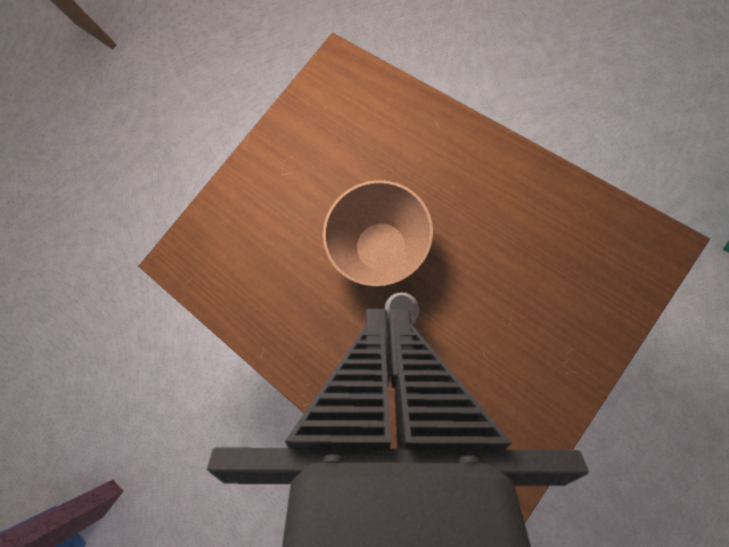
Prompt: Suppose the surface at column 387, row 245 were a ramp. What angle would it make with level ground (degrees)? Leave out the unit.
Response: 0

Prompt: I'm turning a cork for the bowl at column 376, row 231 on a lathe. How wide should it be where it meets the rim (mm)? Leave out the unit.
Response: 152

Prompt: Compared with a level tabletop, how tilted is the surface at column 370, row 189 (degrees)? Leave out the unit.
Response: 72

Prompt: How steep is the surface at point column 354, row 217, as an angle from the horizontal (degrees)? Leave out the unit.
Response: 63

